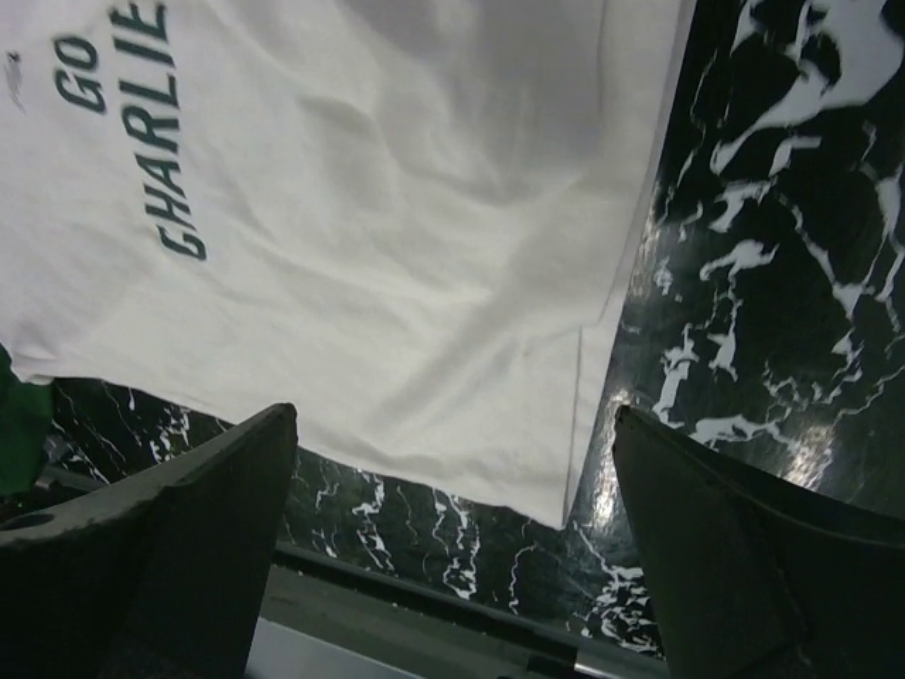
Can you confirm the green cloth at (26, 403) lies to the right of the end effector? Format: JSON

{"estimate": false}

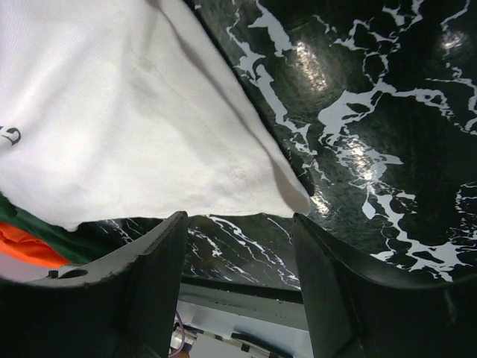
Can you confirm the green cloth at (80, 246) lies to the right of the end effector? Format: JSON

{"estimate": false}

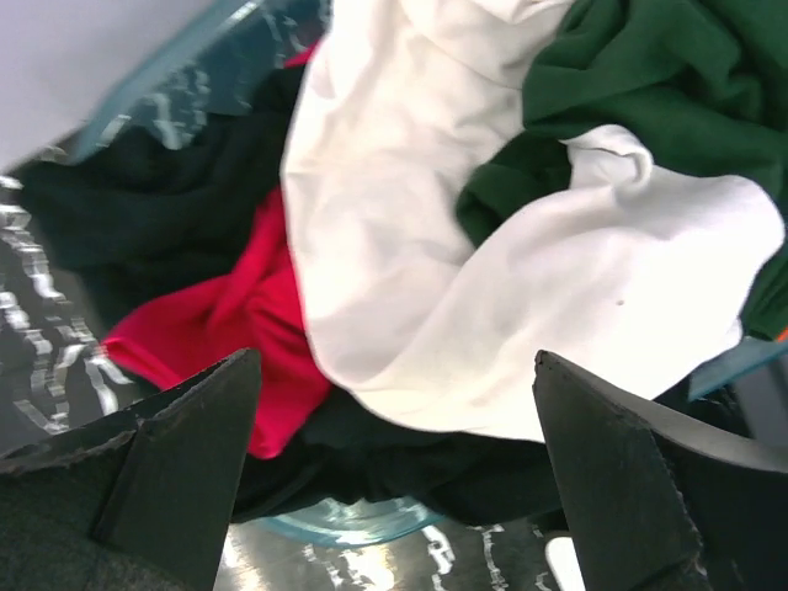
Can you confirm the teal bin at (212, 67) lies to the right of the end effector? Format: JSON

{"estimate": false}

